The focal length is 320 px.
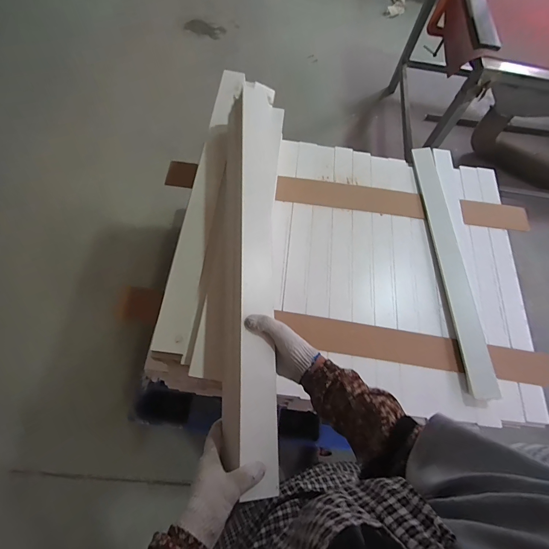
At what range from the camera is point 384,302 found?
834 millimetres

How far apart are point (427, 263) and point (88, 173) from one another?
62.73 inches

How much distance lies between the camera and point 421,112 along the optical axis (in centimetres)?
198.7

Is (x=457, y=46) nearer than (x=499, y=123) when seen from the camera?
Yes

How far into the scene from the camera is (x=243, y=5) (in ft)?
6.203

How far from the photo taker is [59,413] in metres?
1.238

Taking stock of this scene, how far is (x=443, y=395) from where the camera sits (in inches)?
29.42

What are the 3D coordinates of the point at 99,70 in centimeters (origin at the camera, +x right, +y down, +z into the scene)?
(-95.0, -110.7, 174.7)

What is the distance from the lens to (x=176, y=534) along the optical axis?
39.4 cm

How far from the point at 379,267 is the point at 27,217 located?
1.532 metres

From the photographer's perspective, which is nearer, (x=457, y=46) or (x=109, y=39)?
(x=457, y=46)

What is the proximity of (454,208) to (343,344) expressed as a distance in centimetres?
54.0

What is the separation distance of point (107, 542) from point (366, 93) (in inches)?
88.36

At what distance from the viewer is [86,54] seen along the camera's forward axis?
5.766ft

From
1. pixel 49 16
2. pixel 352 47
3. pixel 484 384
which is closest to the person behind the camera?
pixel 484 384

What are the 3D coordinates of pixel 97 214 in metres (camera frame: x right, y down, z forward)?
(-0.873, -0.299, 1.590)

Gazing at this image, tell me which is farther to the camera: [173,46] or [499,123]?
[173,46]

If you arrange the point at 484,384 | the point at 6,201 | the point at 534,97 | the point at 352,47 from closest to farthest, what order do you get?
the point at 484,384, the point at 534,97, the point at 6,201, the point at 352,47

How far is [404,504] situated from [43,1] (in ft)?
8.990

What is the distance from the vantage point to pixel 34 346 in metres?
1.252

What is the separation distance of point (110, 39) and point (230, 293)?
1.995 metres

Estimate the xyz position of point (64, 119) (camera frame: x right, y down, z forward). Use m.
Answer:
(-1.085, -0.802, 1.663)

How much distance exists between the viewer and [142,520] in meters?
1.041
